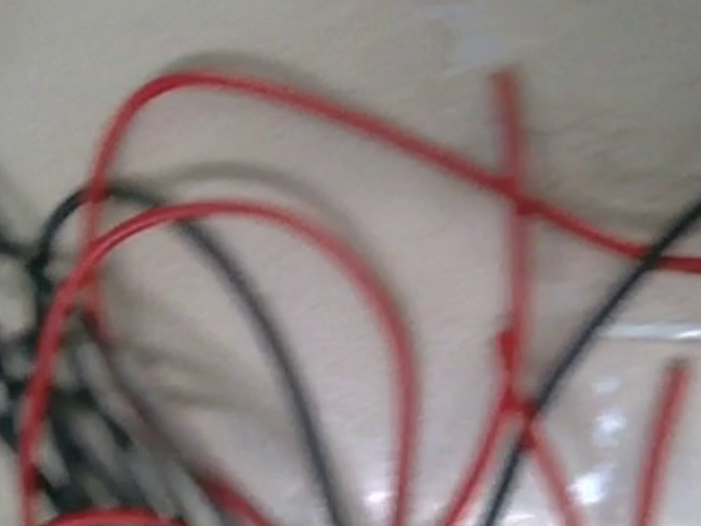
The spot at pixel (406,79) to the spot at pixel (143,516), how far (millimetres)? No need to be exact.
105

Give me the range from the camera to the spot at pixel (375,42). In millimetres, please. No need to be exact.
167

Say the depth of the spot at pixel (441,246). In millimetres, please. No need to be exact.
168

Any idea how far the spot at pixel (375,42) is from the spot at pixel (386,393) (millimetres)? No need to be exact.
69

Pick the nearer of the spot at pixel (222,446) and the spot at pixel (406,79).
spot at pixel (406,79)

